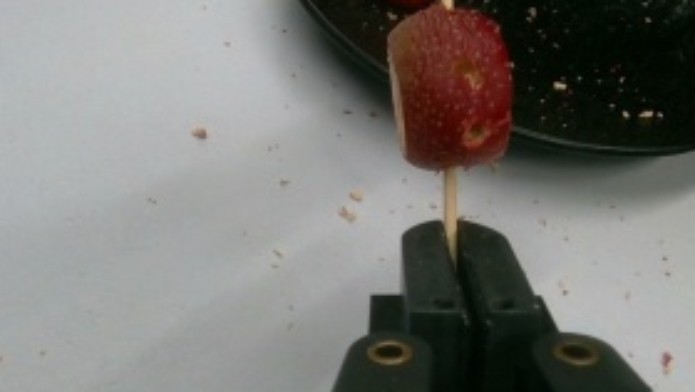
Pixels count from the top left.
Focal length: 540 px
the spot at [212, 8]/the spot at [656, 313] farther from lens = the spot at [212, 8]
the spot at [400, 227]/the spot at [611, 23] farther from lens = the spot at [611, 23]
the spot at [160, 187]/the spot at [358, 93] farther from lens = the spot at [358, 93]
the spot at [68, 137] distance from lens = 170 millimetres
